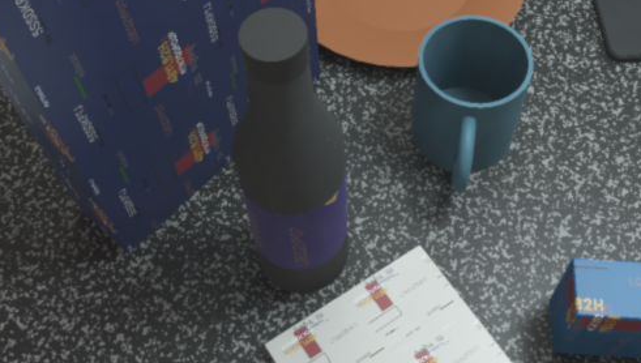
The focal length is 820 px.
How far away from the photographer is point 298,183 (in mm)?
415

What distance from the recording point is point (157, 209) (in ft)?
1.812

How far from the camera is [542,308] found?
1.735 feet

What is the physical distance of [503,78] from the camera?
1.888ft

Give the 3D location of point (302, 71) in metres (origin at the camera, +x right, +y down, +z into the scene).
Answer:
(-0.008, -0.049, 0.361)

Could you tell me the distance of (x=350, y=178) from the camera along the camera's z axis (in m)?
0.581

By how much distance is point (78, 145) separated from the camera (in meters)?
0.445

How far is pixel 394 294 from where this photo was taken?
52.8 centimetres

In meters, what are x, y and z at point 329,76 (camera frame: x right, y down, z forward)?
(0.007, -0.081, 0.624)

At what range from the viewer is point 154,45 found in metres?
0.441

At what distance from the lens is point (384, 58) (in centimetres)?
61.2
